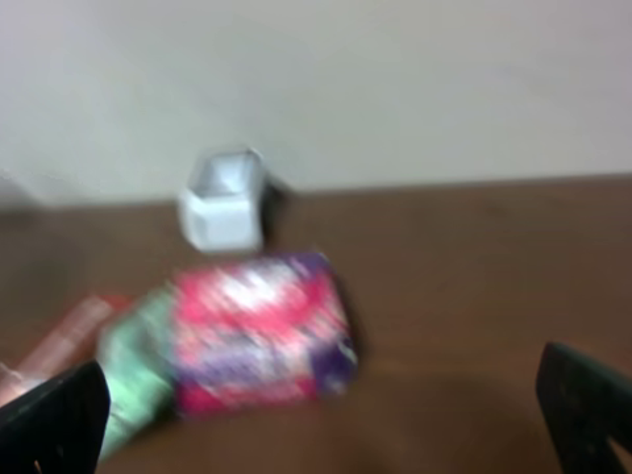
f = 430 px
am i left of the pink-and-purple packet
nope
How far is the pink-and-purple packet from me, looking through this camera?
about 29.4 cm
